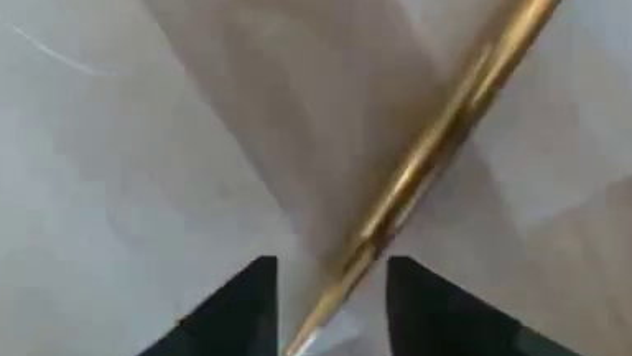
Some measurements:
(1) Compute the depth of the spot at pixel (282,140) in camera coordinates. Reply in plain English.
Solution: Somewhere near 11.9 cm.
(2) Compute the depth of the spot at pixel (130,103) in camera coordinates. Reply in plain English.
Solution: Somewhere near 11.5 cm.
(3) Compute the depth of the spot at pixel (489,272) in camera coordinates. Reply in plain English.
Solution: Somewhere near 13.2 cm.
